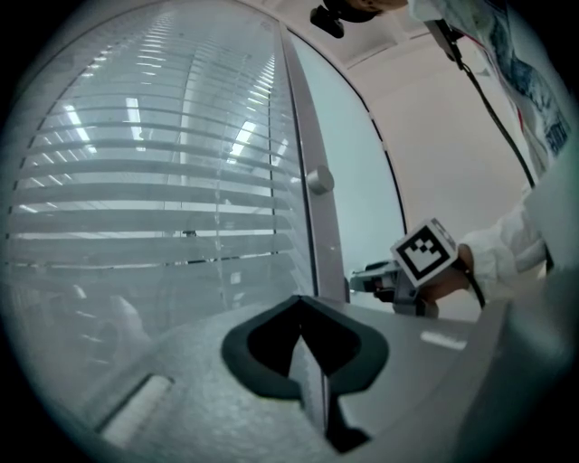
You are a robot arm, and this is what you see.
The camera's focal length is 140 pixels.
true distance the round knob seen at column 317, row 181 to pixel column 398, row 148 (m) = 1.280
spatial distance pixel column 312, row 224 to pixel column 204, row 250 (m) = 0.105
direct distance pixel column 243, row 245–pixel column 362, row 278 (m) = 0.186
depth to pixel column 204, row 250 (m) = 0.103
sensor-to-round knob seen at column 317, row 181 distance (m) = 0.139
